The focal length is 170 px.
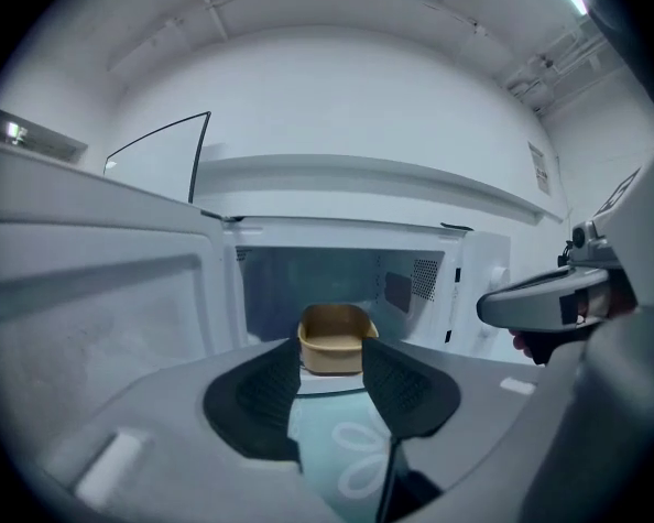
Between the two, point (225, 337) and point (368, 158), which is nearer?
point (225, 337)

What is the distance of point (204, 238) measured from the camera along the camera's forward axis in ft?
0.412

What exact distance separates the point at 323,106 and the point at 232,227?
1.112 meters

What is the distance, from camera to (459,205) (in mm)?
1000

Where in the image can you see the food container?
[337, 337]

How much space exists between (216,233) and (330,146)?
921 mm

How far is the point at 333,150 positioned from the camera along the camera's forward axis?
32.26 inches

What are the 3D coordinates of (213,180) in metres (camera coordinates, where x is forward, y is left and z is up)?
(0.937, 0.778, 0.551)

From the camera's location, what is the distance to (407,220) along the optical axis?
999 millimetres

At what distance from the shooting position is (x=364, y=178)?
97.1 cm

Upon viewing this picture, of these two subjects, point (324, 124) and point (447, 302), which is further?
point (324, 124)

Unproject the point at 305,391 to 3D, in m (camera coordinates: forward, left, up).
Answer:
(0.235, 0.037, -0.216)

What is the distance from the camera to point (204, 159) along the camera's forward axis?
0.793m

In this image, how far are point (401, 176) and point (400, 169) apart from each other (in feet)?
0.255

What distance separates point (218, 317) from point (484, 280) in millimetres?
353

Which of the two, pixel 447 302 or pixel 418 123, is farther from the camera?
pixel 418 123

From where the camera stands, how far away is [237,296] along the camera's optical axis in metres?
0.188

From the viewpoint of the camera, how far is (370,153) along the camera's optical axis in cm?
82.7
